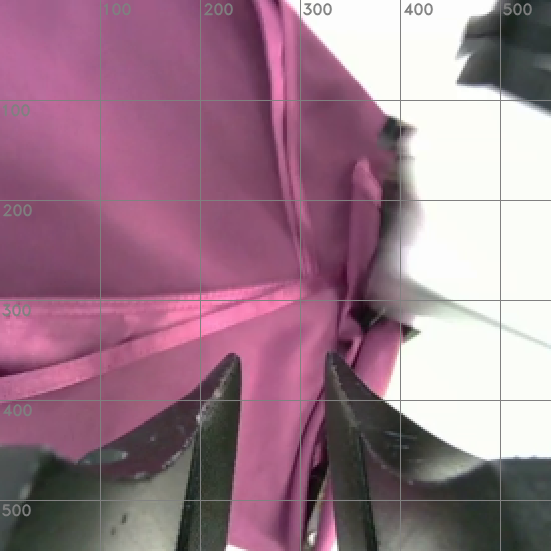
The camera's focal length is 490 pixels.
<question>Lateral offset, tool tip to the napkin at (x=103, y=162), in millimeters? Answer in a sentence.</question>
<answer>In the left-right direction, the napkin at (x=103, y=162) is displaced from the claw by 75 mm to the left.</answer>
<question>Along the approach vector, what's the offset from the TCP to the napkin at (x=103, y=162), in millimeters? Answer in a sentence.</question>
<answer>For the fingertips to be even with the napkin at (x=103, y=162), the arm must advance 97 mm.</answer>
